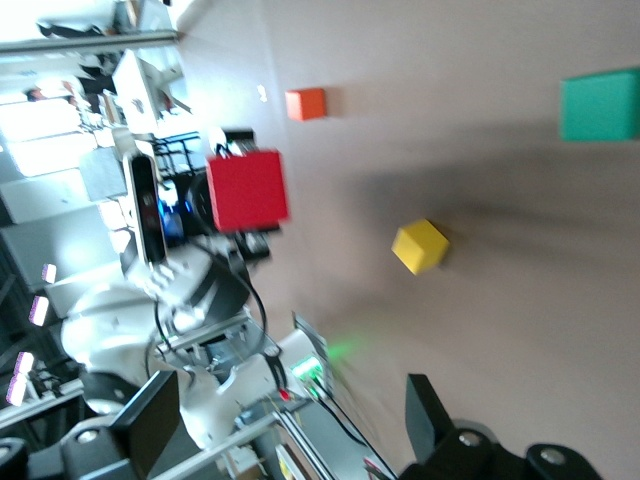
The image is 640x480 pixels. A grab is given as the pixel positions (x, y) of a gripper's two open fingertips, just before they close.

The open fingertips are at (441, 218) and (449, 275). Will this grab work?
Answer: No

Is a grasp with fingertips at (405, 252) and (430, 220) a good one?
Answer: Yes

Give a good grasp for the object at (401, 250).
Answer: [[408, 217], [442, 266]]

